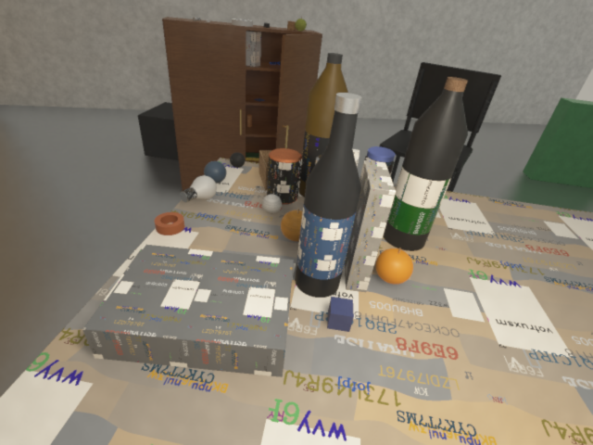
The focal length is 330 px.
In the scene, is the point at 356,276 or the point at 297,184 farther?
the point at 297,184

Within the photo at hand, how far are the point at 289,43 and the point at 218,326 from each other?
4.710 ft

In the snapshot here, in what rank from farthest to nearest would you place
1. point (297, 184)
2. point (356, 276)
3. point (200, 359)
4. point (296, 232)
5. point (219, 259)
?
1. point (297, 184)
2. point (296, 232)
3. point (356, 276)
4. point (219, 259)
5. point (200, 359)

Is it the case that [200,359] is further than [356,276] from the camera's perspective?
No

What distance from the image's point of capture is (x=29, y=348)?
1112mm

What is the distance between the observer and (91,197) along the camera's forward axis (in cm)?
193.1

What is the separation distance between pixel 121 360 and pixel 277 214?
1.324 ft

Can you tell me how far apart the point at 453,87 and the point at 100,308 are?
0.587 meters

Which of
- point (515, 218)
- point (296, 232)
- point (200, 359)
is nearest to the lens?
point (200, 359)

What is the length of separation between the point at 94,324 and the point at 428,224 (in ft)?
1.814

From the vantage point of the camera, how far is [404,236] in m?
0.632

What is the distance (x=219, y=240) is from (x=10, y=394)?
34.6 centimetres

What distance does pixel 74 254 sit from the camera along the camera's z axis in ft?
4.964

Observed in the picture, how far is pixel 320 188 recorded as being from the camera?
42.2 cm

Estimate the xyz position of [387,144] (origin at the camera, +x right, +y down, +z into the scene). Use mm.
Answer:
(508, -435, 1809)

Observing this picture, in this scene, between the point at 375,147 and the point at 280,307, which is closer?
the point at 280,307

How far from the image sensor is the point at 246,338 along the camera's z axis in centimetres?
37.9

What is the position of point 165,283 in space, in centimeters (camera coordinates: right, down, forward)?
(-17.7, 8.2, 44.0)

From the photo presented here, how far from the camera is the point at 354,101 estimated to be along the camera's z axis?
0.375 metres

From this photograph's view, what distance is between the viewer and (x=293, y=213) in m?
0.616

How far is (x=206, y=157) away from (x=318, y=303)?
1.650m

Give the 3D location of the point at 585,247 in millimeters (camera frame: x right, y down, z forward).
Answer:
(637, 54, 718)

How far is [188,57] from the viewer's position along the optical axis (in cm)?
165.6
